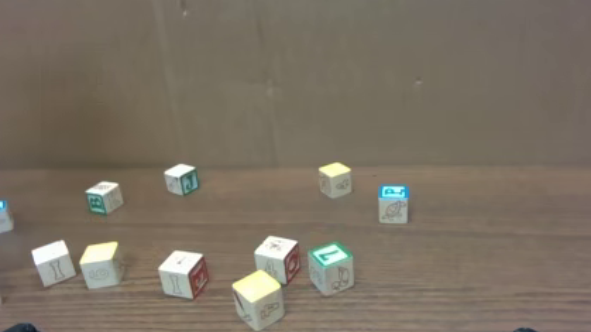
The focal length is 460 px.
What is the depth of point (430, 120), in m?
0.589
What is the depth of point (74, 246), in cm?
51.2
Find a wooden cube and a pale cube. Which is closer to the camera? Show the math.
Wooden cube: at (254, 290), depth ≈ 36.1 cm
Pale cube: at (51, 256), depth ≈ 44.2 cm
Depths: 36.1 < 44.2
Answer: wooden cube
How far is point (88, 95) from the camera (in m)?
0.688
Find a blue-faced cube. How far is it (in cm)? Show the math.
Position in the image: (392, 192)
Edges: (393, 185), (393, 222)
Apparent span = 222 - 185 = 37 px
Real span ≈ 3.9 cm
Depth = focal length · real span / apparent span = 460 · 3.9 / 37 = 48.5 cm
